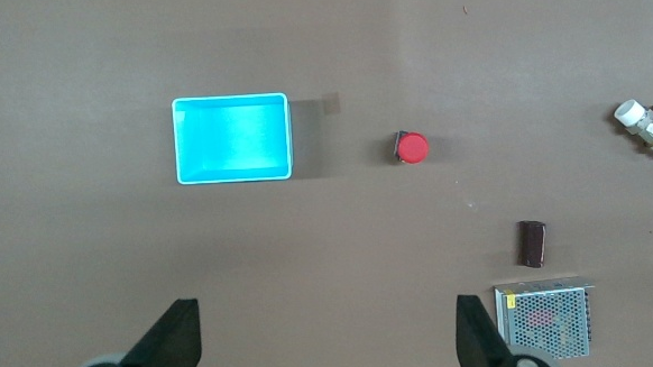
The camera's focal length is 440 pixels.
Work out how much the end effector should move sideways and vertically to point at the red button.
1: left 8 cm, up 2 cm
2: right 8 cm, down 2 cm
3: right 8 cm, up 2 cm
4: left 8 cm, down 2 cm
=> 3
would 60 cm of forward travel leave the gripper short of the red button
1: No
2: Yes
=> 1
